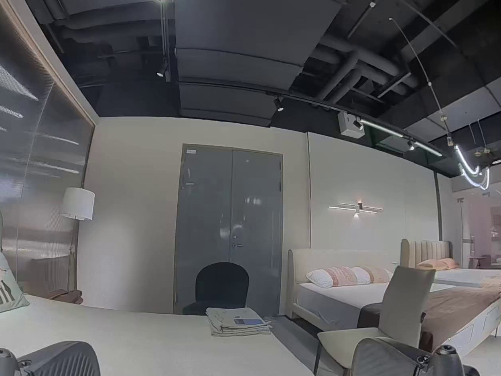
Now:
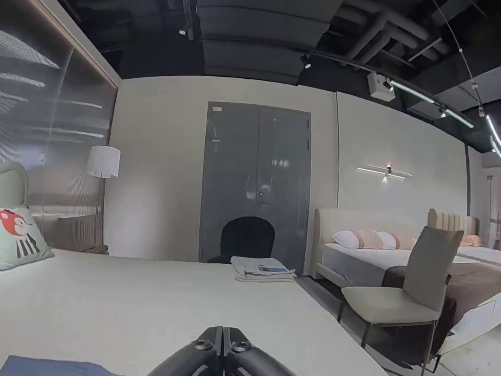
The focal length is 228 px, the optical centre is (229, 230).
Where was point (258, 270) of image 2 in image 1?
[235, 323]
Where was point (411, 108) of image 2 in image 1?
[380, 143]
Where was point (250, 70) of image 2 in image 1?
[225, 113]
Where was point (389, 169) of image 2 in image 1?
[360, 205]
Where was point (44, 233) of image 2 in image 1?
[18, 275]
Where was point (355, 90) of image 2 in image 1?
[325, 130]
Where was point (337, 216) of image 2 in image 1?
[310, 255]
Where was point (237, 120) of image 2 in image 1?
[211, 163]
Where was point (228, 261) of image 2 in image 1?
[203, 312]
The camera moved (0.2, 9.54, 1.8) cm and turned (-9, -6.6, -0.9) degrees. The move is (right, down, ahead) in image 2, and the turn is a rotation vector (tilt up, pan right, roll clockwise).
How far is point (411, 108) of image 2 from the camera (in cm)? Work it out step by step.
In image 1: (380, 143)
Lens distortion: too large to triangulate
Depth ≈ 287.3 cm
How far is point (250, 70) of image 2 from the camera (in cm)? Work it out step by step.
In image 1: (225, 113)
Lens distortion: too large to triangulate
Depth ≈ 267.5 cm
